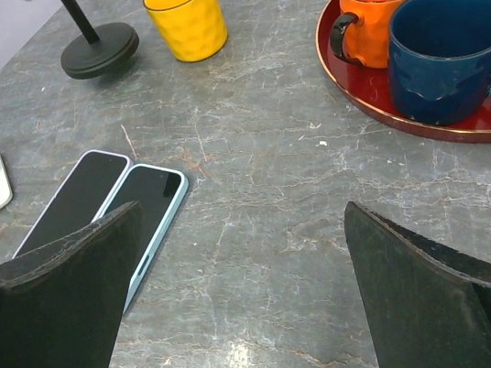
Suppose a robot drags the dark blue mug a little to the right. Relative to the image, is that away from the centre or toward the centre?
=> away from the centre
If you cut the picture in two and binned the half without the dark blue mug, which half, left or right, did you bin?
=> left
